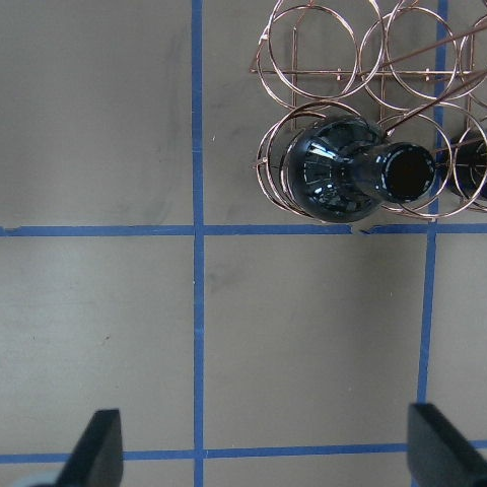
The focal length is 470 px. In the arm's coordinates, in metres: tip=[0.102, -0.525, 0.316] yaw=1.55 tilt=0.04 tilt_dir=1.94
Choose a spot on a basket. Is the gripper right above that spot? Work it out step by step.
Basket: pixel (326, 51)
Going straight down, the gripper lands at: (226, 277)
Error right in the image ~ 0.098 m
Error up in the image ~ 0.219 m
Image right, in the arm's axes = (cos(yaw), sin(yaw)) = (cos(1.55), sin(1.55)) = (0.021, 1.000)
Image up, in the arm's axes = (-sin(yaw), cos(yaw)) = (-1.000, 0.021)
Move = error right * image right + error up * image up = 0.098 * (0.021, 1.000) + 0.219 * (-1.000, 0.021) = (-0.217, 0.103) m
Target = tip + move = (0.102, -0.525) + (-0.217, 0.103) = (-0.115, -0.422) m
Length of the move = sqrt((-0.217)**2 + 0.103**2) = 0.240 m
Lined up (within 0.02 m)? 0.240 >= 0.02, so no
